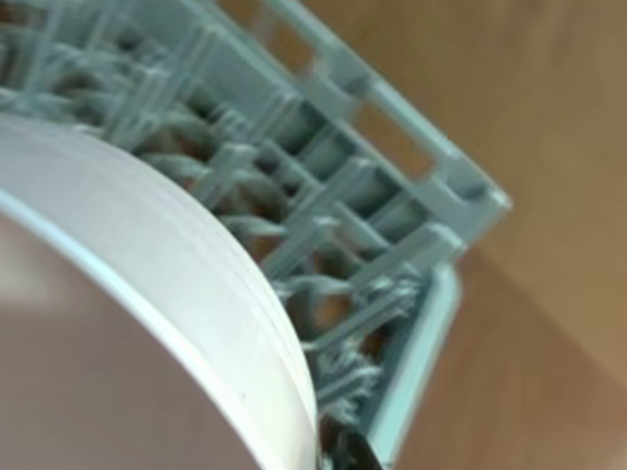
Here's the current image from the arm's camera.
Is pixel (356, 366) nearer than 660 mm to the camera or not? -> Yep
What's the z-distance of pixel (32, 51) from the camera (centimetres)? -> 37.1 cm
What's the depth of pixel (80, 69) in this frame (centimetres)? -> 38.6 cm
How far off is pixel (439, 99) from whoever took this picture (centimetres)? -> 47.5 cm
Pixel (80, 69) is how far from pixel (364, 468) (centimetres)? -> 35.7 cm
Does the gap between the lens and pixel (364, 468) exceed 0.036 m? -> Yep
